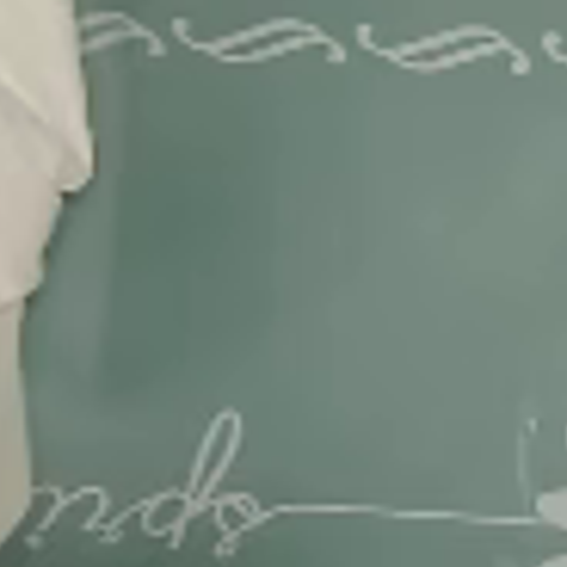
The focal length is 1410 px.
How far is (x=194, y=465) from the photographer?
0.36 m

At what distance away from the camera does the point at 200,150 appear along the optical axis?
1.011ft

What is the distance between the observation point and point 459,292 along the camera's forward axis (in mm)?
318

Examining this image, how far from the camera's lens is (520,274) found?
0.31 m

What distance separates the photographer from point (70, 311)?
1.102 feet

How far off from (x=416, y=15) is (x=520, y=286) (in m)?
0.07

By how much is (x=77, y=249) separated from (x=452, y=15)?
0.10 meters

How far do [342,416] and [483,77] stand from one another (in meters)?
0.10

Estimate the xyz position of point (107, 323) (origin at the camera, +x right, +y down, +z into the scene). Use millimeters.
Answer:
(-41, 10, 336)

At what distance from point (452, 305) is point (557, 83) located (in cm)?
5.9

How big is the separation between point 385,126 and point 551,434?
90 mm

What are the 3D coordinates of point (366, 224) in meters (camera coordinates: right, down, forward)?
(0.018, -0.013, 0.312)

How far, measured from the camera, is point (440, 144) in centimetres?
29.9

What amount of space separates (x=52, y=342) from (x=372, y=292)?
0.08 meters

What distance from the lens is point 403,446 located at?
34.4cm

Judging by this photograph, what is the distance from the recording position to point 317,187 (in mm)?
309

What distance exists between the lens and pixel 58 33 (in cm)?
29.1

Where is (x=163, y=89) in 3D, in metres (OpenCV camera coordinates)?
(-0.025, -0.041, 0.302)
